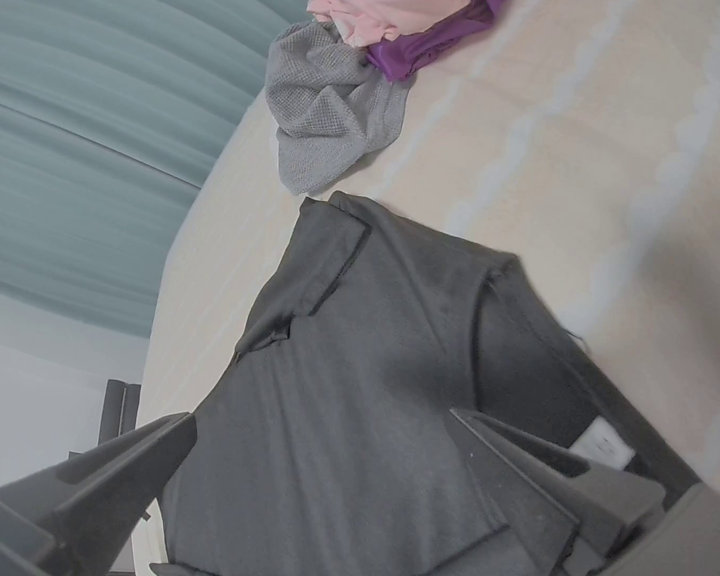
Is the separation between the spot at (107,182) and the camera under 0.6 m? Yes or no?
No

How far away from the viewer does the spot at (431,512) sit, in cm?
10.6 cm

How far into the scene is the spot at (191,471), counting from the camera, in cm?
28.0 cm

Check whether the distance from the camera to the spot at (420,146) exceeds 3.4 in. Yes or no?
Yes

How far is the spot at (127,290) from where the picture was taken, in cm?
156.2 cm

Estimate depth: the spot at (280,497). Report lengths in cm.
16.7 cm

